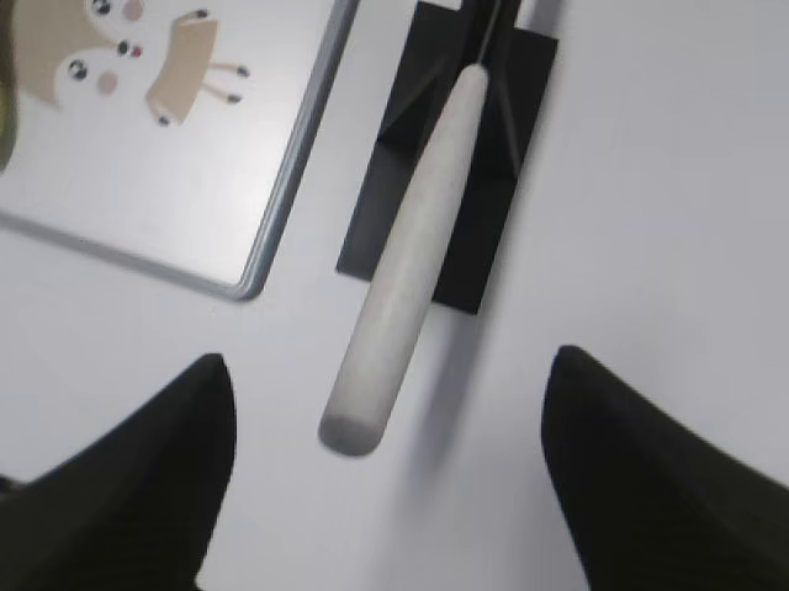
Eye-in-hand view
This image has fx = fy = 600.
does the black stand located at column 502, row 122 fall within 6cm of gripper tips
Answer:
no
